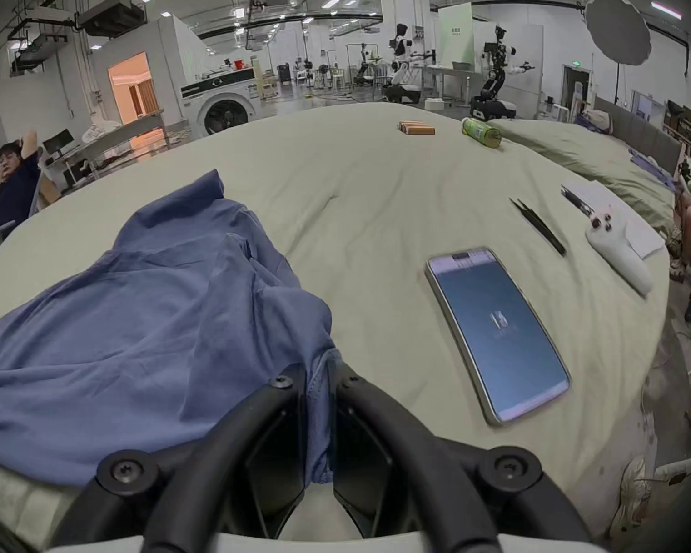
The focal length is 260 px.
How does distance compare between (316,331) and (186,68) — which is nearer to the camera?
(316,331)

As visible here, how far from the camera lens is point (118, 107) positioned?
146.14 inches

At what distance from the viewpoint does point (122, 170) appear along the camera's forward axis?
68.8cm

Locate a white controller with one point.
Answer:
(615, 253)

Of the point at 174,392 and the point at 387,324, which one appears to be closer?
the point at 174,392

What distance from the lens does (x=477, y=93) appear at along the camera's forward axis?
3.574 metres

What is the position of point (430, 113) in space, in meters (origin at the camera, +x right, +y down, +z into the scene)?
(0.315, -0.561, 0.761)

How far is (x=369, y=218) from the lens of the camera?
297 mm

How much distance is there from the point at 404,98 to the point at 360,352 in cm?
504.0

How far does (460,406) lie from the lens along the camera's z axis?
148 mm

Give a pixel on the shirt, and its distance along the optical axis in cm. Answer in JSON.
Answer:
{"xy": [149, 328], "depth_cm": 14.9}

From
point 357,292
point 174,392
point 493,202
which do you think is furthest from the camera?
point 493,202

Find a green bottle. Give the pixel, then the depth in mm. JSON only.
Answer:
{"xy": [482, 132], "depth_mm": 499}

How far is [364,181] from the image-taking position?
36.7 cm

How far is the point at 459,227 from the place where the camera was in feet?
0.903

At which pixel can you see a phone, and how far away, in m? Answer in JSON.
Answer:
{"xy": [498, 334], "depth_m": 0.171}

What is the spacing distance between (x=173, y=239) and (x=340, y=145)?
39.5 centimetres

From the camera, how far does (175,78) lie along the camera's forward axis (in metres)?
3.965

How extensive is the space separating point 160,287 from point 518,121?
6.504 ft

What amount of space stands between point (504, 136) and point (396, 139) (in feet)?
3.458

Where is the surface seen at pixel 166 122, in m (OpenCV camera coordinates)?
(-4.468, -3.824, 4.622)
